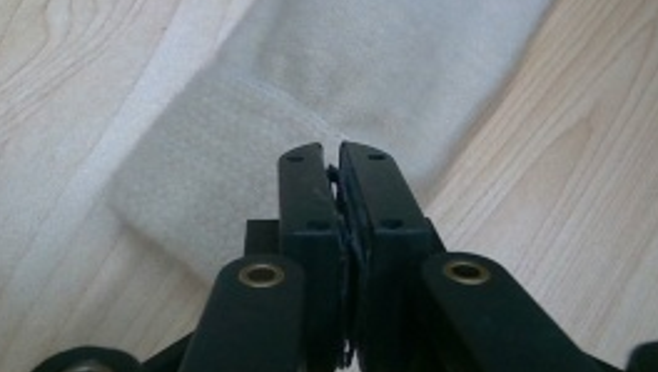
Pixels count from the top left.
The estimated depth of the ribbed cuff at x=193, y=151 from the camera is 16 cm.
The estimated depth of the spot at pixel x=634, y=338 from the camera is 17 cm.
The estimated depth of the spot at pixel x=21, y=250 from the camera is 15 cm.
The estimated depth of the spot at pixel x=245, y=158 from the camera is 16 cm.
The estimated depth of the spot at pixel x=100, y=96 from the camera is 16 cm.
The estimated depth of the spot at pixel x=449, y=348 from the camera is 7 cm.
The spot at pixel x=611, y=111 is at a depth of 20 cm.
